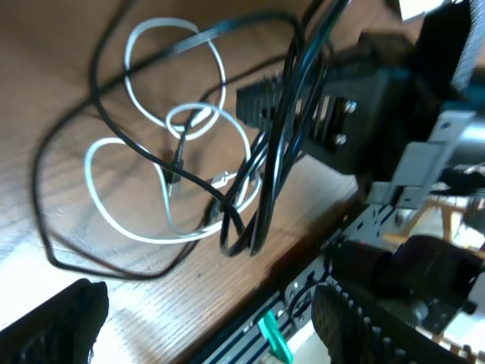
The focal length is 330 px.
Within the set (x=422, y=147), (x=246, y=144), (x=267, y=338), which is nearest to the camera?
(x=422, y=147)

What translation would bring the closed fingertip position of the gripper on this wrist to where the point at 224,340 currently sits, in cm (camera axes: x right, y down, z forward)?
(-1.0, 13.5, 25.4)

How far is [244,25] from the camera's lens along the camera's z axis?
33.6 centimetres

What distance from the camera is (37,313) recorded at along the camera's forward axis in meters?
0.068

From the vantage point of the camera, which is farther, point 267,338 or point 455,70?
point 267,338

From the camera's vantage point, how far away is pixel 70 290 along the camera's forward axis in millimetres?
80

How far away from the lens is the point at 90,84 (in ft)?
0.812

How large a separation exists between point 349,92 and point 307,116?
0.024m

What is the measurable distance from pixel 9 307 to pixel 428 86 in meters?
0.299

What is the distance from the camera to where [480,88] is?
173mm

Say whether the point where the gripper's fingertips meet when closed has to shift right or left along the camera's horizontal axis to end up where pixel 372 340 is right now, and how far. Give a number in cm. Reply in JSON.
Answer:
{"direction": "right", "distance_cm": 3.7}

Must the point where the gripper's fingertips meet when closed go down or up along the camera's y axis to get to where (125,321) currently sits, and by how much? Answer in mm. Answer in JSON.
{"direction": "down", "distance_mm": 91}

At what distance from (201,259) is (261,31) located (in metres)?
0.248

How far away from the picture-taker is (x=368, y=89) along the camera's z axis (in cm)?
16.8

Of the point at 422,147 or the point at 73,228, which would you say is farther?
the point at 73,228

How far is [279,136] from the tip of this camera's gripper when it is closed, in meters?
0.092

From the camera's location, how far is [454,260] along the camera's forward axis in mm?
335

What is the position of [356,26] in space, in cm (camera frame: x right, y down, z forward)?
(15.3, -21.1, 46.0)

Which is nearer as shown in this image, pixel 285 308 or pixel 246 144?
pixel 246 144

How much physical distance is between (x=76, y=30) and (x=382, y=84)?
8.55 inches

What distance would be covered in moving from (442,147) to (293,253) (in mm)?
294

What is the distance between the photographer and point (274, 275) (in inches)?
16.03

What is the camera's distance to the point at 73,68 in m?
0.238

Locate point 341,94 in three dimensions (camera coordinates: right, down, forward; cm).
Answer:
(5.0, -4.5, 17.3)

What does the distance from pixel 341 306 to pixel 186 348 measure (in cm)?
29.4

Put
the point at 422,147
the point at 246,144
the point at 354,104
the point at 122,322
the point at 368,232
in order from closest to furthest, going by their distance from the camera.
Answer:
the point at 422,147 < the point at 354,104 < the point at 122,322 < the point at 246,144 < the point at 368,232

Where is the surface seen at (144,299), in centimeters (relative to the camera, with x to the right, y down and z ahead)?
(-9.1, 10.9, 29.7)
